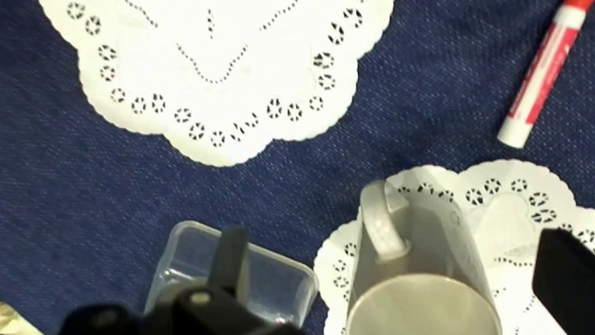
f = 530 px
How far away does the spot at column 38, row 295 sit from the point where this was shot?
Answer: 19.2 inches.
depth of the spot at column 590, row 304
Answer: 5.1 inches.
Which sits closer to the camera, the mug or the spot at column 183, row 308, in this frame?
Answer: The spot at column 183, row 308.
